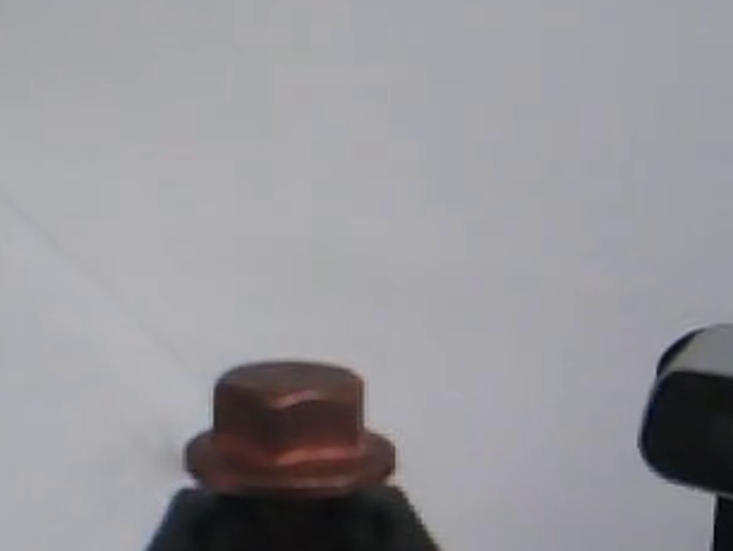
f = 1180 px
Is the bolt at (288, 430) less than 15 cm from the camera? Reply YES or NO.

YES

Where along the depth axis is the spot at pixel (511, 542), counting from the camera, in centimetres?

~65.6 cm

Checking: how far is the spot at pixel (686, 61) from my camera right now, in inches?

~22.5 in

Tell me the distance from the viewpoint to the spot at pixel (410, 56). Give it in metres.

~0.590 m

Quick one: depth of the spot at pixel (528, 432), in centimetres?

~63.7 cm

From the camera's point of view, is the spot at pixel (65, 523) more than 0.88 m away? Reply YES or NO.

NO

